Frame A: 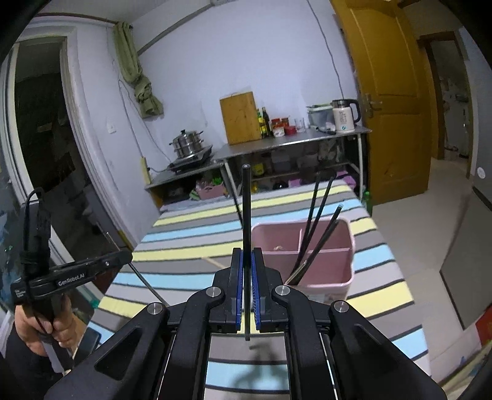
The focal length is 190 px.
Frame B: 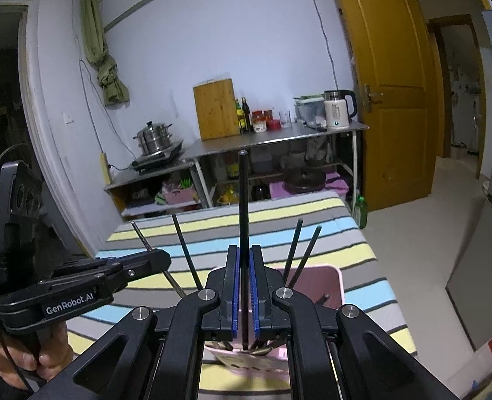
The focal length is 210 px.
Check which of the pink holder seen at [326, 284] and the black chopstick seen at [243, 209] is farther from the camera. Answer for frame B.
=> pink holder
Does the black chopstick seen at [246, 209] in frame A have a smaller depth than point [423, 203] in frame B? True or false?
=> true
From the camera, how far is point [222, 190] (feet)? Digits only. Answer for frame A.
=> 5
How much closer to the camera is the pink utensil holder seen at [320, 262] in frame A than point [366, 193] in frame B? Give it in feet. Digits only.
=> 4
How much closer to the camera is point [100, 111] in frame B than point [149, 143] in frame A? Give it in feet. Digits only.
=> 1
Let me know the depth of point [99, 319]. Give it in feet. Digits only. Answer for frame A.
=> 1
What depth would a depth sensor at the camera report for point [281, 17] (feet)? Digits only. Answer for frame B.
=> 4
